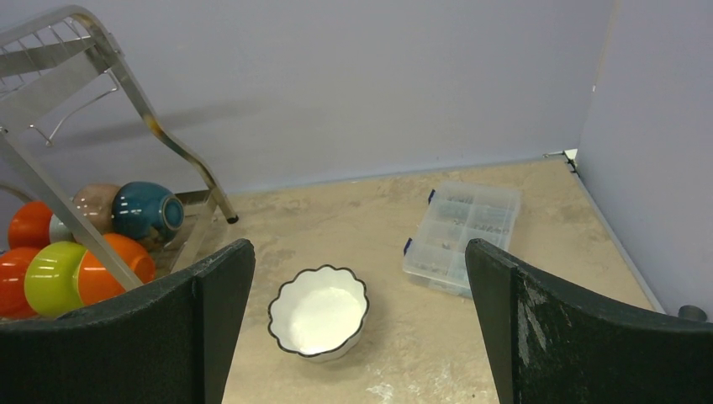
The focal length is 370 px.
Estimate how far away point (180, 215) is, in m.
0.642
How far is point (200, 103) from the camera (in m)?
0.700
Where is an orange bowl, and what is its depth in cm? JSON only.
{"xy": [28, 231], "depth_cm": 62.2}
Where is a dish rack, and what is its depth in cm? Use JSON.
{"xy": [60, 50], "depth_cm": 49.3}
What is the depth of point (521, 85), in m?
0.648
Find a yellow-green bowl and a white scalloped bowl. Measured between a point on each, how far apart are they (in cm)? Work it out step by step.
Yellow-green bowl: pixel (50, 290), depth ≈ 50.5 cm
White scalloped bowl: pixel (318, 309), depth ≈ 53.2 cm
Difference across the image ≈ 37.3 cm
Depth difference = 53.2 - 50.5 = 2.7 cm
Total distance = √(difference across the image² + depth difference²) = √(37.3² + 2.7²) = 37.4 cm
